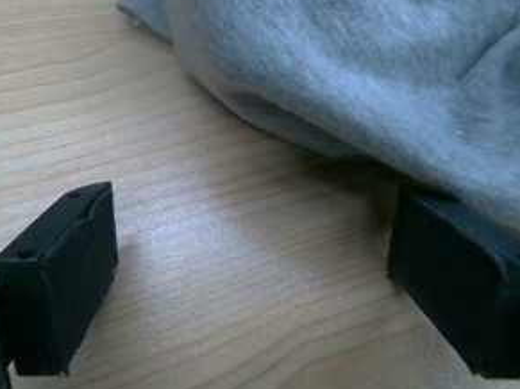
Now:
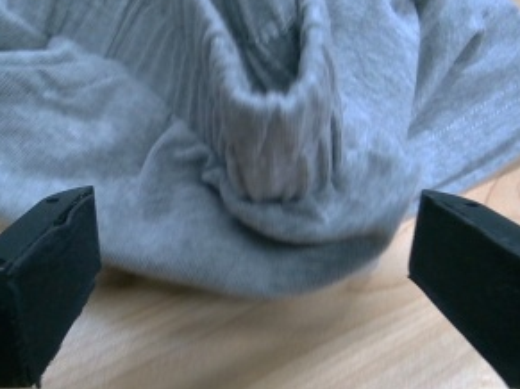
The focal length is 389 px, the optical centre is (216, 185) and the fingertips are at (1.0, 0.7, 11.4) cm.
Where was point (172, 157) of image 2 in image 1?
[518, 65]
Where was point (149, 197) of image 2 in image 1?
[472, 115]
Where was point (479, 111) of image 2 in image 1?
out of view
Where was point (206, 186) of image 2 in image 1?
out of view
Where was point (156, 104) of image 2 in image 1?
out of view
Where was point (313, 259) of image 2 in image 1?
out of view
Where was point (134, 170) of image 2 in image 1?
[449, 80]
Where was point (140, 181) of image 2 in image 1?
[457, 94]
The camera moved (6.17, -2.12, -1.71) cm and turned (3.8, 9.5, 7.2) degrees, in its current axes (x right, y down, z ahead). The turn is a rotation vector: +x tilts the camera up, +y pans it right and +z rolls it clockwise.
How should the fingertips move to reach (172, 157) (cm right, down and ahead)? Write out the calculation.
In image 1: (518, 65)
Lens distortion: small
With the camera's turn undone = (518, 65) rotated by (-3.8, -9.5, -7.2) degrees = (408, 74)
Parallax in x = 408 − 172 = 236 px
Pixels from centre = 408 − 216 = 192 px
Depth = (focal length × move right − pixels from centre × move ahead) ÷ parallax = (389 × 6.17 − 192 × (-1.71)) ÷ 236 = (2400.13 − (-328.32)) ÷ 236 = 2728.45 ÷ 236 = 11.6 cm
Right of the camera = (x − centre x) × depth ÷ focal length = (172 − 216) × 11.6 ÷ 389 = -1.3 cm
Down from the camera = (y − centre y) × depth ÷ focal length = (157 − 185) × 11.6 ÷ 389 = -0.8 cm
Offset = (right, down, depth) − fingertips = (-1.3, -0.8, 11.6) − (1.0, 0.7, 11.4) = (-2.3, -1.5, 0.2) cm
Between the fingers? maybe
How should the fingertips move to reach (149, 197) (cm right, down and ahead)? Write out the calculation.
In image 1: (472, 115)
Lens distortion: small
With the camera's turn undone = (472, 115) rotated by (-3.8, -9.5, -7.2) degrees = (378, 121)
Parallax in x = 378 − 149 = 229 px
Pixels from centre = 378 − 216 = 162 px
Depth = (focal length × move right − pixels from centre × move ahead) ÷ parallax = (389 × 6.17 − 162 × (-1.71)) ÷ 229 = (2400.13 − (-277.02)) ÷ 229 = 2677.15 ÷ 229 = 11.7 cm
Right of the camera = (x − centre x) × depth ÷ focal length = (149 − 216) × 11.7 ÷ 389 = -2.0 cm
Down from the camera = (y − centre y) × depth ÷ focal length = (197 − 185) × 11.7 ÷ 389 = 0.4 cm
Offset = (right, down, depth) − fingertips = (-2.0, 0.4, 11.7) − (1.0, 0.7, 11.4) = (-3.0, -0.3, 0.3) cm
Between the fingers? maybe
